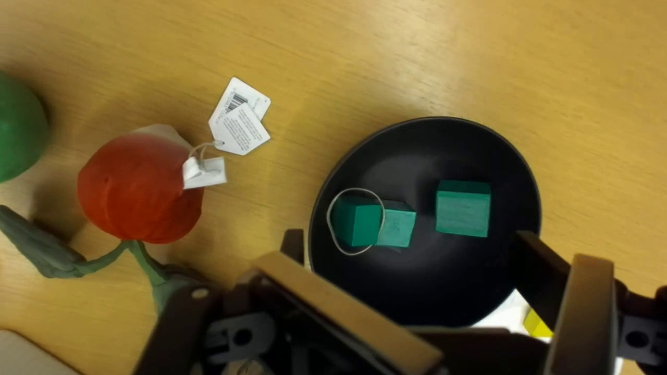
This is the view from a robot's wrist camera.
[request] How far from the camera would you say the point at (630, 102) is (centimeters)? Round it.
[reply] 33 cm from the camera.
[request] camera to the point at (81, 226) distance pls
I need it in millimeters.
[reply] Depth: 300 mm.
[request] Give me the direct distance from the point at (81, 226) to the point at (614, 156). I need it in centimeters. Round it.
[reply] About 45 cm.
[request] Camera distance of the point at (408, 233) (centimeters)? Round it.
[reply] That's 31 cm.
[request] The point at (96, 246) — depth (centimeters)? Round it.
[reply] The depth is 31 cm.
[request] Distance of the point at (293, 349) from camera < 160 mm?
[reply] Yes
